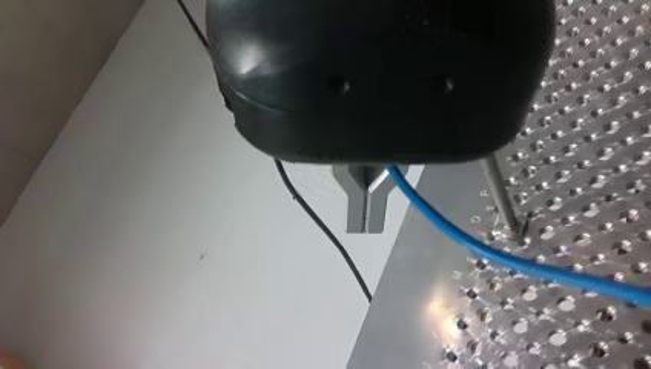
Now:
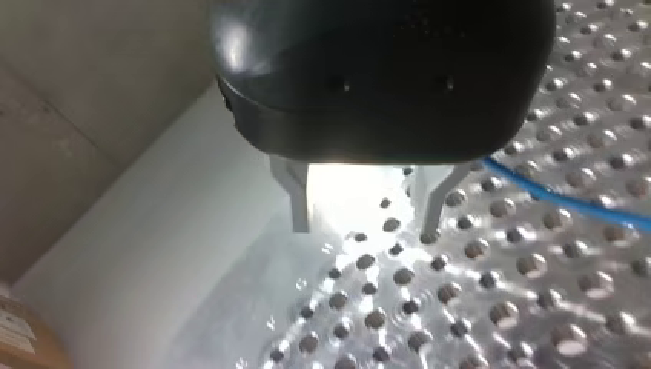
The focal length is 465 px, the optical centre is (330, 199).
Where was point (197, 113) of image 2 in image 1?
[106, 89]
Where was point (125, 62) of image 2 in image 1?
[12, 44]
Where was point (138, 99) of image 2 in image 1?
[37, 82]
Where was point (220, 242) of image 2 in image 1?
[171, 235]
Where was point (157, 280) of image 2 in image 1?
[113, 283]
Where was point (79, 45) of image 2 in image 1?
out of view
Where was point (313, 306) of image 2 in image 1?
out of view
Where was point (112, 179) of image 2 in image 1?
[28, 173]
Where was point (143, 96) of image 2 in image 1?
[41, 78]
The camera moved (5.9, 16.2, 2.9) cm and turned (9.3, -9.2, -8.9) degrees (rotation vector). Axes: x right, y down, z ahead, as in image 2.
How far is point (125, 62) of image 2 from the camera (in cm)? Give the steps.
Same point in image 1: (12, 44)
Lens distortion: small
With the camera's turn undone = (12, 44) rotated by (-9.3, 9.2, 8.9) degrees = (140, 98)
Parallax in y = 98 - 62 = 36 px
Pixels from centre = 98 - 199 = -101 px
Depth = (focal length * move down - pixels from centre * move ahead) / parallax = (465 * 16.2 - (-101) * 2.9) / 36 = (7533 - (-292.9)) / 36 = 7825.9 / 36 = 217.4 cm
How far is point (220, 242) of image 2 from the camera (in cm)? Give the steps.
Same point in image 1: (171, 235)
Lens distortion: small
With the camera's turn undone = (171, 235) rotated by (-9.3, 9.2, 8.9) degrees = (239, 290)
Parallax in y = 290 - 242 = 48 px
Pixels from centre = 290 - 199 = 91 px
Depth = (focal length * move down - pixels from centre * move ahead) / parallax = (465 * 16.2 - 91 * 2.9) / 48 = (7533 - 263.9) / 48 = 7269.1 / 48 = 151.4 cm
